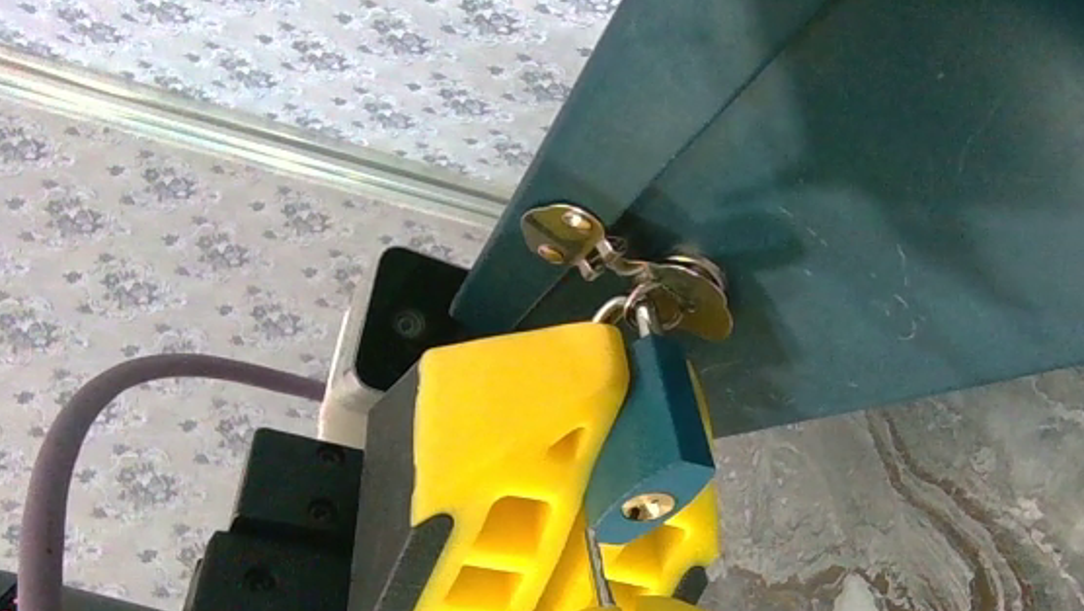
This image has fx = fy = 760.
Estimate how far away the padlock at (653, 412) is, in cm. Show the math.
Actual span ~ 3.1 cm
Endpoints: (644, 533), (660, 328)
Span in the image = sqrt((660 - 644)**2 + (533 - 328)**2) = 206 px
Distance from the camera = focal length * actual span / span in the image = 760 * 3.1 / 206 = 11.4 cm
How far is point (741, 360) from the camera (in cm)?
14.2
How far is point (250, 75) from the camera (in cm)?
67.8
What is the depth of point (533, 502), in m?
0.118
